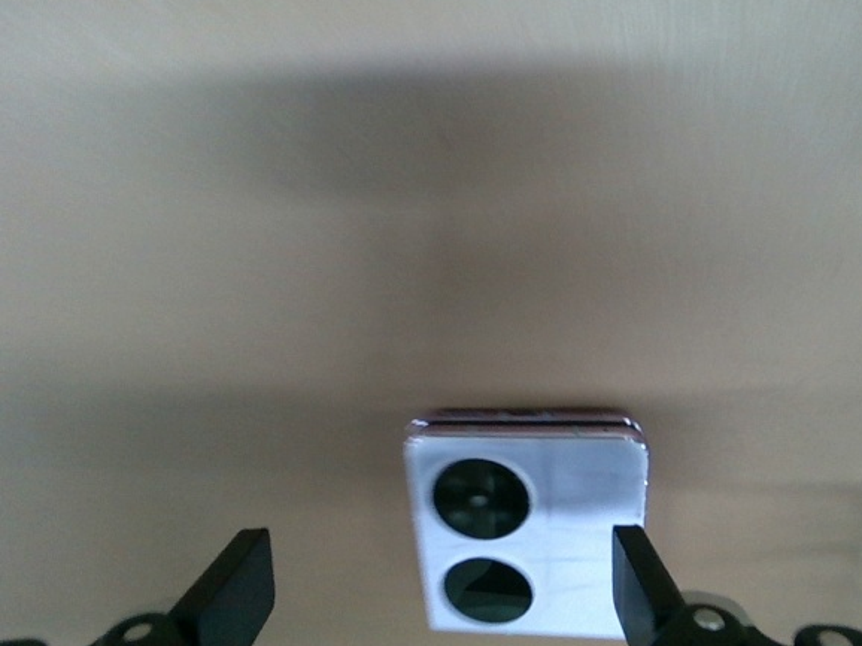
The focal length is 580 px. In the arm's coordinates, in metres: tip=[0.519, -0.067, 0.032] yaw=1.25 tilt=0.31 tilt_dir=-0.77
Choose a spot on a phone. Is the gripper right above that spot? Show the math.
Phone: at (522, 491)
Going straight down, the gripper lands at: (455, 485)
Error right in the picture ~ 0.021 m
Error up in the picture ~ 0.000 m
Picture right, in the arm's axes = (cos(yaw), sin(yaw)) = (cos(1.25), sin(1.25)) = (0.315, 0.949)
Picture up, in the arm's axes = (-sin(yaw), cos(yaw)) = (-0.949, 0.315)
Move = error right * picture right + error up * picture up = 0.021 * (0.315, 0.949) + 0.000 * (-0.949, 0.315) = (0.007, 0.020) m
Goal = tip + move = (0.519, -0.067) + (0.007, 0.020) = (0.526, -0.047) m
Distance to move = sqrt(0.007**2 + 0.020**2) = 0.021 m
Lined up (within 0.02 m)? 0.021 >= 0.02, so no
